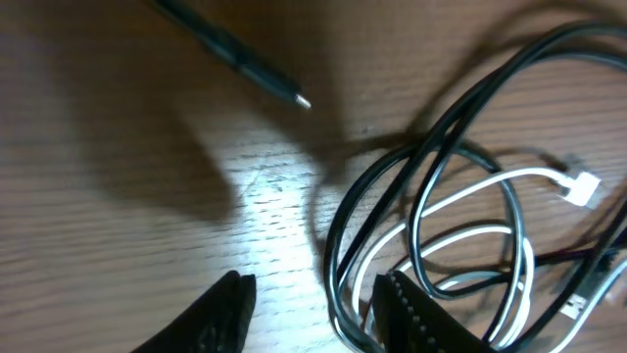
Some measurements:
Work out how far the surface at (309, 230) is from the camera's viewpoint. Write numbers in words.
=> twelve centimetres
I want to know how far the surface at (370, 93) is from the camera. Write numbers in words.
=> ten centimetres
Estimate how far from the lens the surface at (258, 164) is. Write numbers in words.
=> ten centimetres
